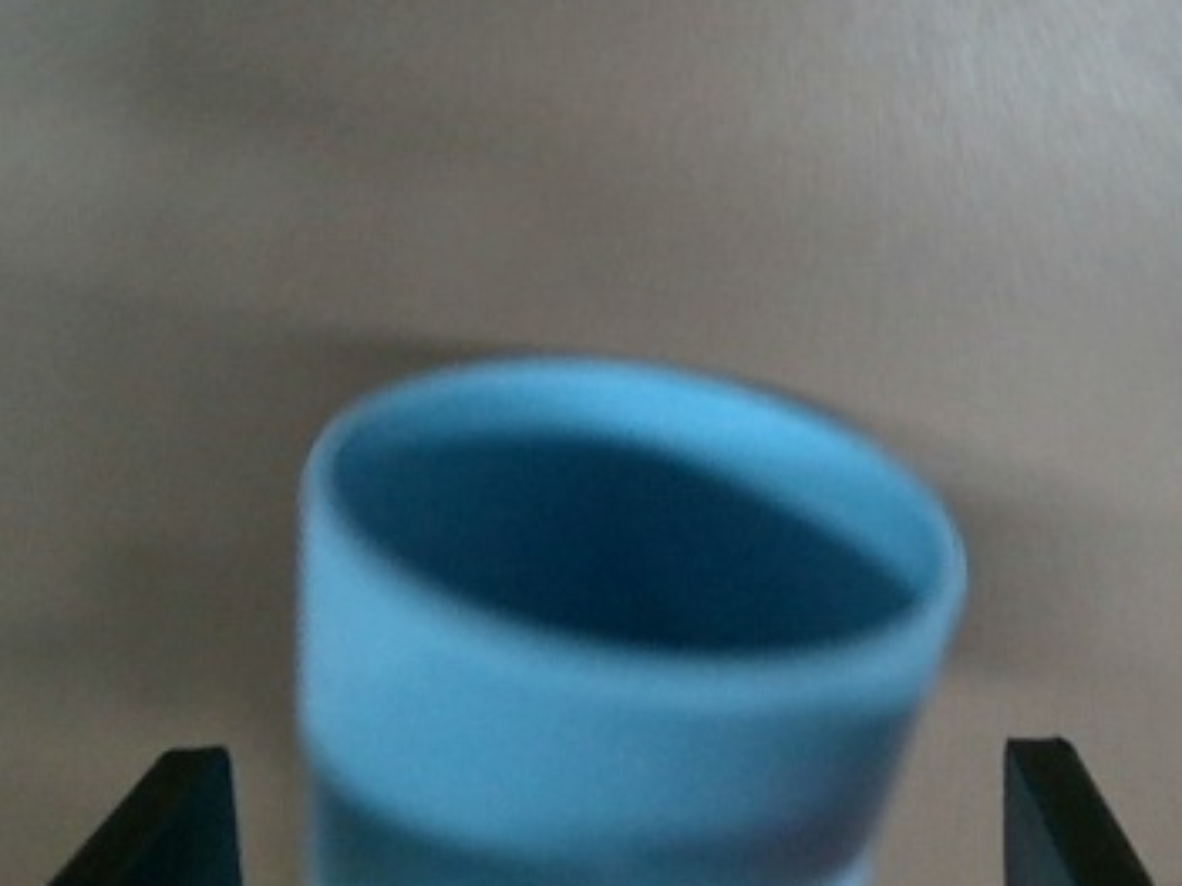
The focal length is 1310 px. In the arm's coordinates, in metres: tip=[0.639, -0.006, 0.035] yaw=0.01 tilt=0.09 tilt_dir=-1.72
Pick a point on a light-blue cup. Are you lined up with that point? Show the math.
Light-blue cup: at (628, 608)
Spot straight below the gripper: (622, 766)
Gap right in the picture ≈ -0.001 m
Gap up in the picture ≈ 0.010 m
Picture right, in the arm's axes = (cos(yaw), sin(yaw)) = (cos(0.01), sin(0.01)) = (1.000, 0.010)
Picture up, in the arm's axes = (-sin(yaw), cos(yaw)) = (-0.010, 1.000)
Move = gap right × picture right + gap up × picture up = -0.001 × (1.000, 0.010) + 0.010 × (-0.010, 1.000) = (-0.001, 0.010) m
New position = tip + move = (0.639, -0.006) + (-0.001, 0.010) = (0.638, 0.004) m
Length of the move = √((-0.001)² + 0.010²) = 0.010 m
Lined up (within 0.02 m)? 0.010 < 0.02, so yes
